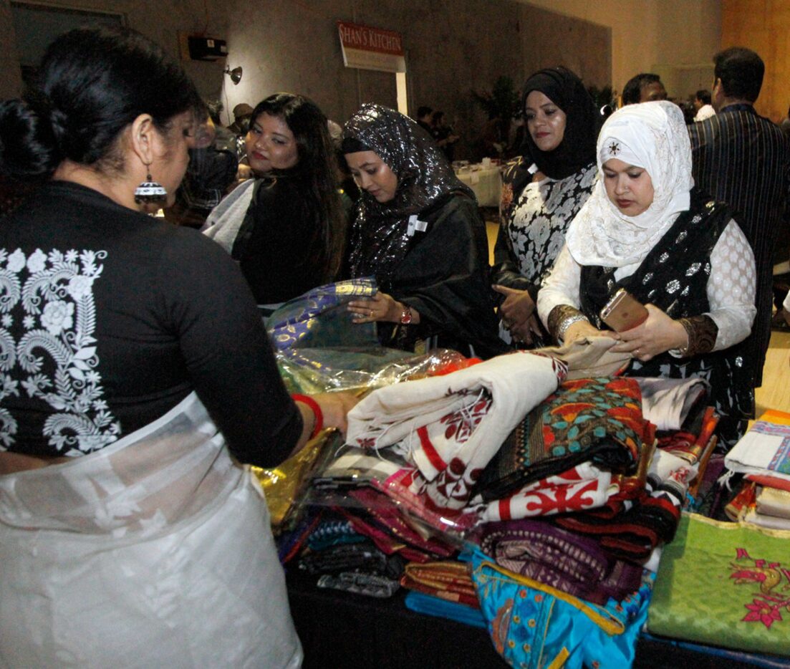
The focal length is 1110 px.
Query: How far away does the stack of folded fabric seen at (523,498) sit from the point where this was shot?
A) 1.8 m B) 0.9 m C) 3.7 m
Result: A) 1.8 m
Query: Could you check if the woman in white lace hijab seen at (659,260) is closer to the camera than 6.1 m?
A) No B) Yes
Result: B) Yes
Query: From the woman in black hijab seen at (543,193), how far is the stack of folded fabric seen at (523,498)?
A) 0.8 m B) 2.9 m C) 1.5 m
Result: C) 1.5 m
